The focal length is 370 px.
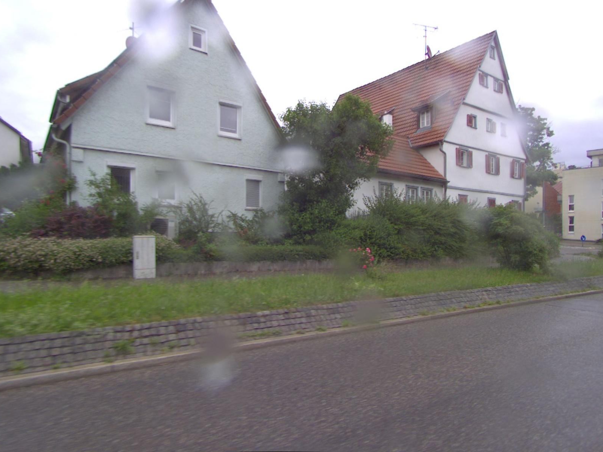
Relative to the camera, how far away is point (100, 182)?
397 inches

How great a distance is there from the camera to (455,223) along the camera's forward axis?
51.3 feet

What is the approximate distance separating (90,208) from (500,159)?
2379 cm

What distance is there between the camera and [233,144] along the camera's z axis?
41.8 feet

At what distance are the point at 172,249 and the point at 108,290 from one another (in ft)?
12.4

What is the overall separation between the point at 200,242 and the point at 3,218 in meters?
4.63

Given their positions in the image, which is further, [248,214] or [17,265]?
[248,214]

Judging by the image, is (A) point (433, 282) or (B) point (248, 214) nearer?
(A) point (433, 282)

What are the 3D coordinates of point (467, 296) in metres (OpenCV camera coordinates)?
(3.46, 1.41, 7.95)

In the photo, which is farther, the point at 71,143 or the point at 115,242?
the point at 71,143

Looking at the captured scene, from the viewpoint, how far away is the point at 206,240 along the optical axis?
33.7 ft

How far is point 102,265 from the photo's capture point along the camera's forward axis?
8.31m

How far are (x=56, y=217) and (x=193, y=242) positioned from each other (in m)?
3.24

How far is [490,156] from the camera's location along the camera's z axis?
77.6 ft

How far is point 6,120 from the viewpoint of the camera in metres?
26.6

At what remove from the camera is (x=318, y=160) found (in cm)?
1287

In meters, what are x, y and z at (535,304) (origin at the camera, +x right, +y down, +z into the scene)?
(4.92, 1.60, 8.10)

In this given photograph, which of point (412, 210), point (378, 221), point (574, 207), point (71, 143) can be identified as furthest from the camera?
point (574, 207)

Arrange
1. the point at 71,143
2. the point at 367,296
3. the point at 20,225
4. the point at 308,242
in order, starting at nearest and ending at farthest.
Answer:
the point at 367,296 → the point at 20,225 → the point at 71,143 → the point at 308,242

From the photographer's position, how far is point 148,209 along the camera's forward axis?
995 centimetres

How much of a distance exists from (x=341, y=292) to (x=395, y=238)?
771cm

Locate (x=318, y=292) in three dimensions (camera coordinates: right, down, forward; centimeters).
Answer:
(30, 111, 647)

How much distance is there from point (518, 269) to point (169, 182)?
1070cm
